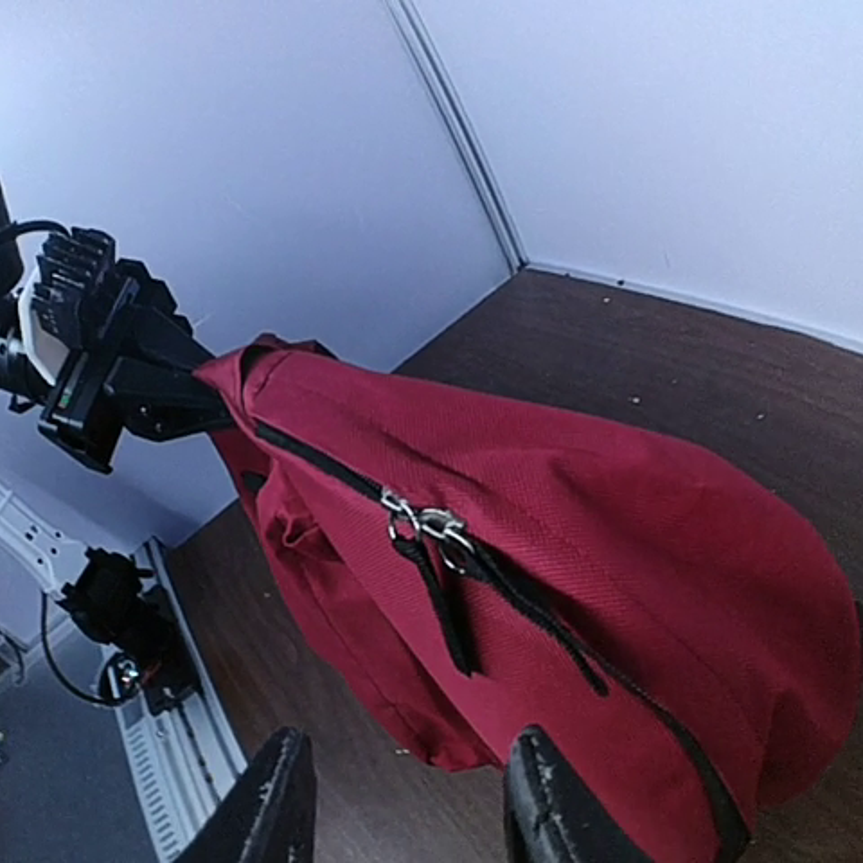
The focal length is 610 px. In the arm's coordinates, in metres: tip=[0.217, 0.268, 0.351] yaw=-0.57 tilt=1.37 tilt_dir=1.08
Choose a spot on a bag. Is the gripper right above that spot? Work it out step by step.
Bag: pixel (622, 542)
Spot straight below the gripper: below the image
Error right in the image ≈ 0.047 m
Error up in the image ≈ 0.064 m
Image right, in the arm's axes = (cos(yaw), sin(yaw)) = (cos(-0.57), sin(-0.57)) = (0.842, -0.540)
Image up, in the arm's axes = (-sin(yaw), cos(yaw)) = (0.540, 0.842)
Move = error right * image right + error up * image up = 0.047 * (0.842, -0.540) + 0.064 * (0.540, 0.842) = (0.074, 0.029) m
Goal = tip + move = (0.217, 0.268) + (0.074, 0.029) = (0.291, 0.297) m
Distance to move = sqrt(0.074^2 + 0.029^2) = 0.079 m
Lined up (within 0.02 m)? 0.079 >= 0.02, so no
